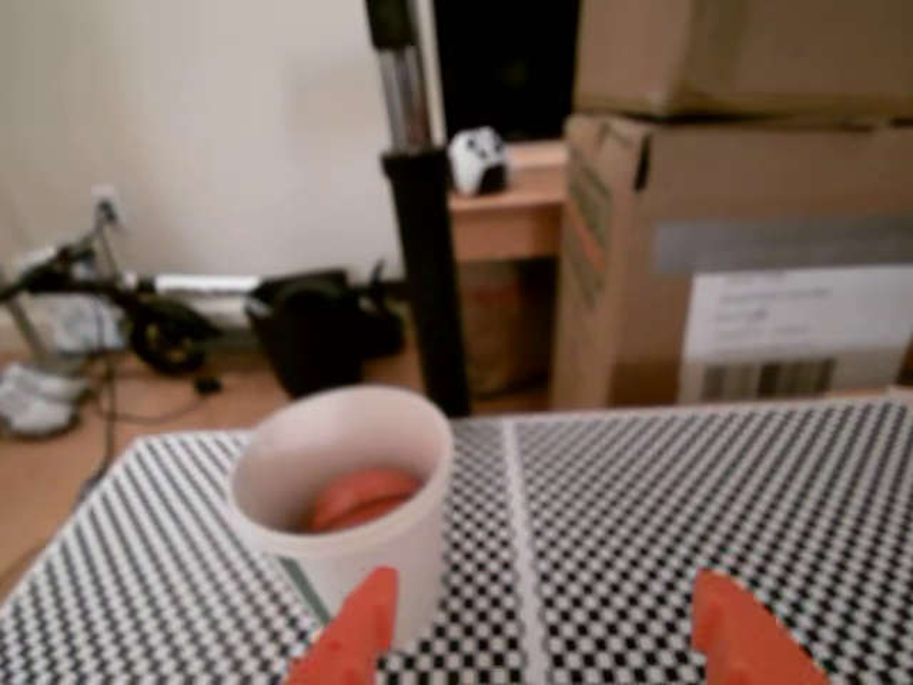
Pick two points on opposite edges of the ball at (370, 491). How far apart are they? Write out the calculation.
Actual size ≈ 5.4 cm
Endpoints: (305, 524), (409, 472)
Size in the image = √((409 - 305)² + (524 - 472)²) = 116 px
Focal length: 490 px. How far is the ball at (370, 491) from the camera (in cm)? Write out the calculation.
Distance from the camera = focal length · actual size / size in the image = 490 · 5.4 / 116 = 22.8 cm
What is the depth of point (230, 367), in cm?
138.7
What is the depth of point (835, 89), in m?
0.326
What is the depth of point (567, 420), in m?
0.337
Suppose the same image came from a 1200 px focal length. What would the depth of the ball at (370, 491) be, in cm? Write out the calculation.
Distance from the camera = focal length · actual size / size in the image = 1200 · 5.4 / 116 = 55.9 cm
